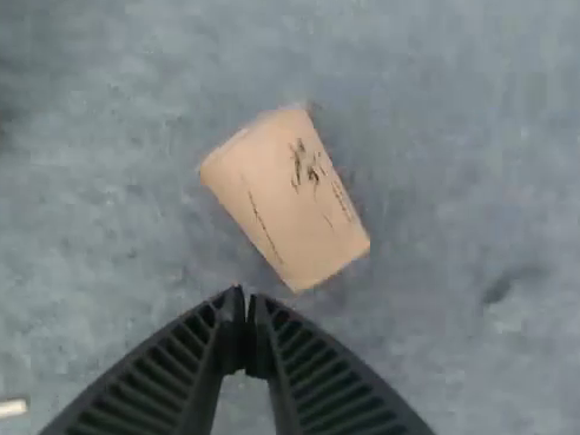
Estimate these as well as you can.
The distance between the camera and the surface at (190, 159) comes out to 0.322 metres.
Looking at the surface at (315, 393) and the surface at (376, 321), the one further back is the surface at (376, 321).
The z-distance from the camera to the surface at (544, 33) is 0.383 metres.
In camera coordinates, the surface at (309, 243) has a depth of 0.272 metres.
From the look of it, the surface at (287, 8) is 0.356 metres from the camera.
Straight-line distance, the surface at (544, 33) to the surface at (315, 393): 0.371 metres.
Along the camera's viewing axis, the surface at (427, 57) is 0.364 metres out.
